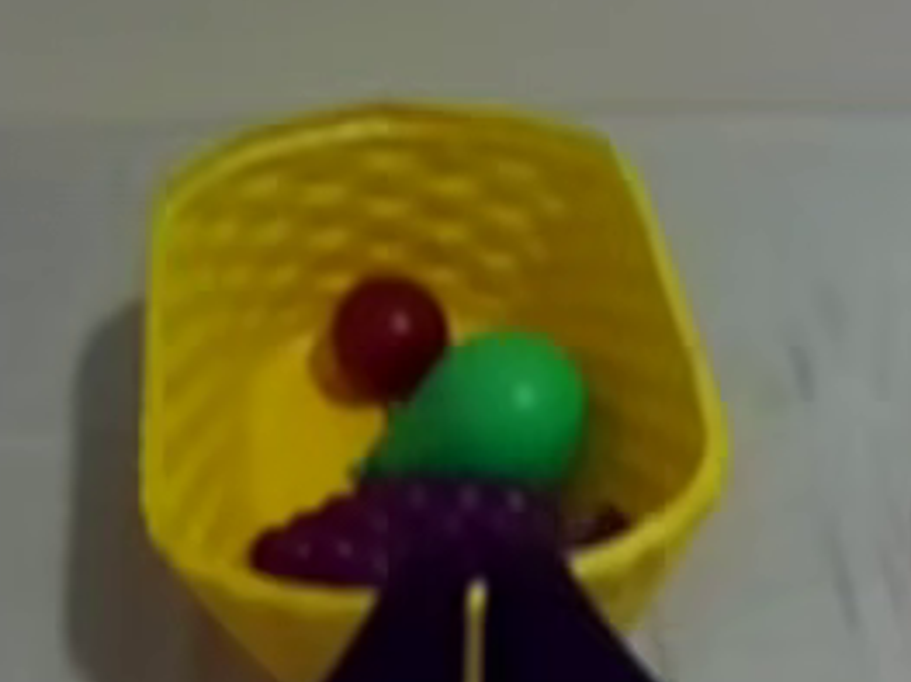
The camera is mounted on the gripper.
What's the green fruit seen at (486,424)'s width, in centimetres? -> Around 6.5 cm across.
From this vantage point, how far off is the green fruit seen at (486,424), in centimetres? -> Looks like 49.1 cm.
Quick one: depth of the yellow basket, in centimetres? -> Maybe 57.0 cm.
